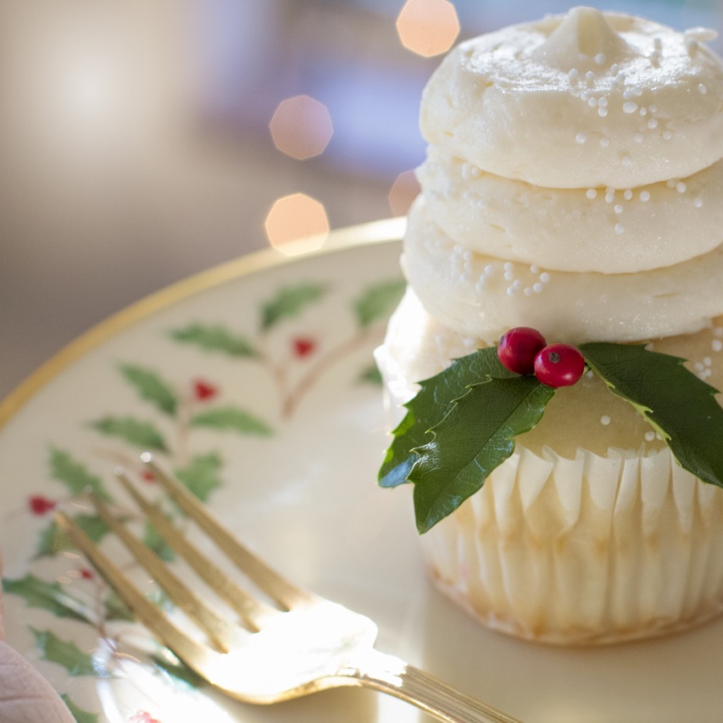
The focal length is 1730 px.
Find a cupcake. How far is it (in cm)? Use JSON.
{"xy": [607, 281], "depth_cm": 27.0}
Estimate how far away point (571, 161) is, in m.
0.263
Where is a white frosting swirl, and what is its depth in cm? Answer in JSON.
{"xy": [585, 101], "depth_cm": 26.4}
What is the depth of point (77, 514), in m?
0.303
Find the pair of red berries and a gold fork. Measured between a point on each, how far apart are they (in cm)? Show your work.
Pair of red berries: at (539, 358), depth ≈ 25.8 cm
Gold fork: at (262, 627), depth ≈ 28.1 cm
Gap in the image plane ≈ 6.3 cm
Depth gap = 28.1 - 25.8 = 2.3 cm
Distance = √(gap in the image plane² + depth gap²) = √(6.3² + 2.3²) = 6.7 cm
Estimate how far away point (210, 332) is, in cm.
34.9
